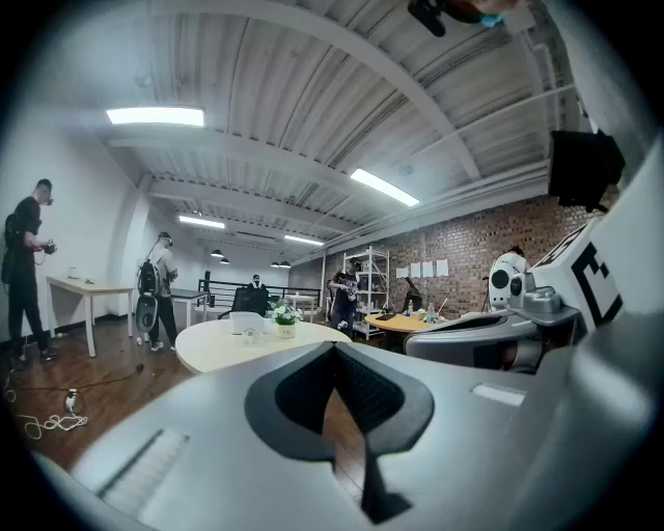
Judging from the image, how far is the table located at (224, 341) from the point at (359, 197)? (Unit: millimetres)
2814 millimetres
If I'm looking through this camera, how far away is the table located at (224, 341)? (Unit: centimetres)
64.8 centimetres
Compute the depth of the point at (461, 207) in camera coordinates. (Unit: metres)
2.204 metres
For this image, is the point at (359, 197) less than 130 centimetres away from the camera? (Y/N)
N
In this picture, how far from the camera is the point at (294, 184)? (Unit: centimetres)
282.1 centimetres
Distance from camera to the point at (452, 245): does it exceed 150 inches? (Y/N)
N
